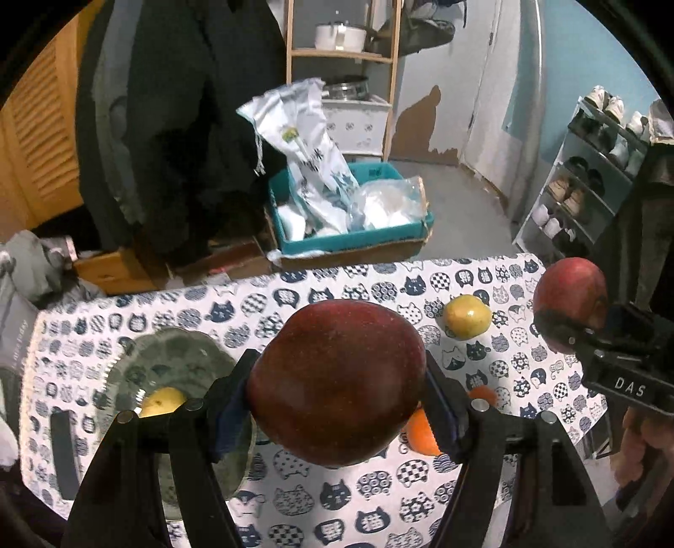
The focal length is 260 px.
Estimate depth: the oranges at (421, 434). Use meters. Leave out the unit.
0.233

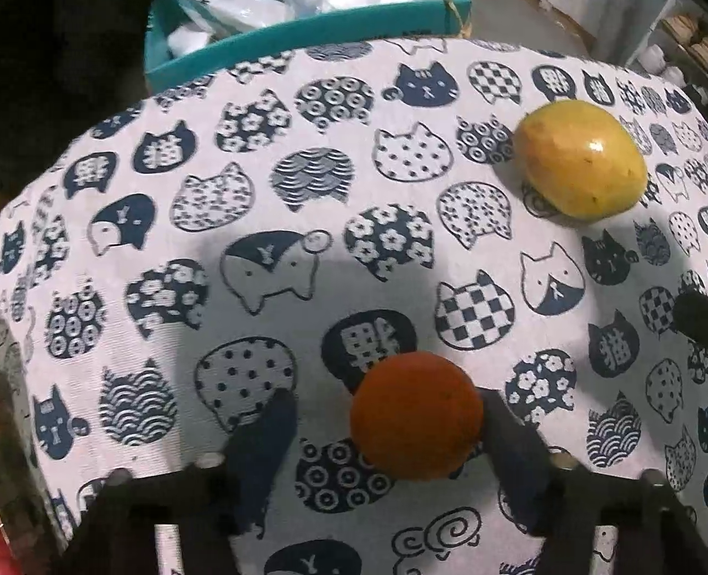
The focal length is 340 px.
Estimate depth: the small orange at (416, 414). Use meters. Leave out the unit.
0.094

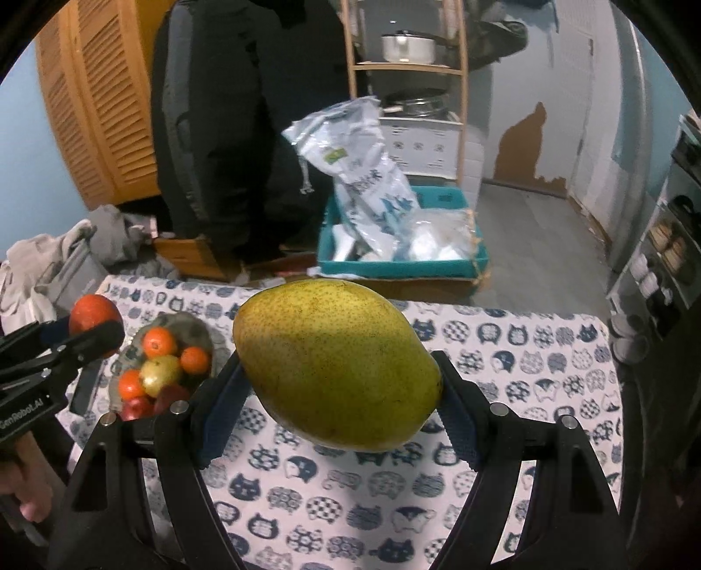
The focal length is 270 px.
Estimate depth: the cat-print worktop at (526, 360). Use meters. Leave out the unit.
0.320

